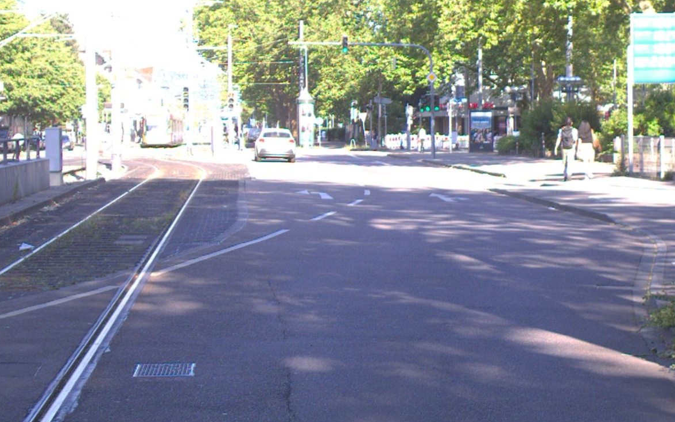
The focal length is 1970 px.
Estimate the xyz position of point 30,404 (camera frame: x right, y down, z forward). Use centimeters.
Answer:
(-174, 109, 1122)

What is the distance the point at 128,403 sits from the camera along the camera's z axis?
11193 mm

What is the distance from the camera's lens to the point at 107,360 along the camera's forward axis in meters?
13.4

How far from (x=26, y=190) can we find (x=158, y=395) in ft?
78.4

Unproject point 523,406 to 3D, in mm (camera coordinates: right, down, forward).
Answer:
(1042, 1086, 11047)

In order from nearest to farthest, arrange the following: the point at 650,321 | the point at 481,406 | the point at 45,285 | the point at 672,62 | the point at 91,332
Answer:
the point at 481,406 < the point at 91,332 < the point at 650,321 < the point at 45,285 < the point at 672,62

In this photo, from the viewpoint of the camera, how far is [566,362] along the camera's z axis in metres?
13.2

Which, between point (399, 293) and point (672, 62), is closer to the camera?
point (399, 293)

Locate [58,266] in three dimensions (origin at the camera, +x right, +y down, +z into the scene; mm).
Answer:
(-3060, 603, 21648)

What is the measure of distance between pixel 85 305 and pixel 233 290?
215 cm

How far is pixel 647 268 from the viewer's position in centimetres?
2249

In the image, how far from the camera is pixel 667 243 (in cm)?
2682

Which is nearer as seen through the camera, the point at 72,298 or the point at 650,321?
the point at 650,321

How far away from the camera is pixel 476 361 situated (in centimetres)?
1329

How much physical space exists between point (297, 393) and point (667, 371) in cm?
266

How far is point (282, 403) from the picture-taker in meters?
11.1

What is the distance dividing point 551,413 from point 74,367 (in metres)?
3.56

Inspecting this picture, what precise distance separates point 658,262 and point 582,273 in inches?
91.7

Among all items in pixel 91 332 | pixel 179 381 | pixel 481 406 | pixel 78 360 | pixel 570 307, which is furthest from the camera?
pixel 570 307

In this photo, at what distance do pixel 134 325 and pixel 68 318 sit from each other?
749mm

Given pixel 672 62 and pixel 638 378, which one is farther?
pixel 672 62

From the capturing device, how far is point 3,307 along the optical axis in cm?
1713

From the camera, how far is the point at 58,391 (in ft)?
38.2
